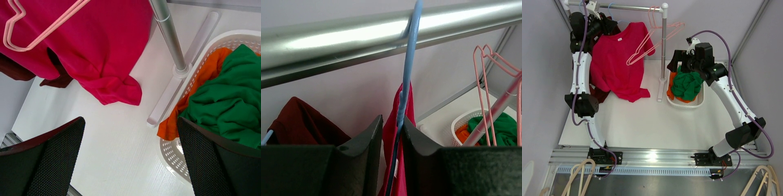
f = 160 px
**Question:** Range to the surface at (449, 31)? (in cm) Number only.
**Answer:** 8.5

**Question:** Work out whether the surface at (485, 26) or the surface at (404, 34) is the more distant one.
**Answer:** surface at (485, 26)

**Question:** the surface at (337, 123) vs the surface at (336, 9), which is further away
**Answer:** surface at (337, 123)

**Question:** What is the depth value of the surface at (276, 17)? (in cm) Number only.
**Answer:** 21.4

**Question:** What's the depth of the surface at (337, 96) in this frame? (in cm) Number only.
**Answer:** 36.0

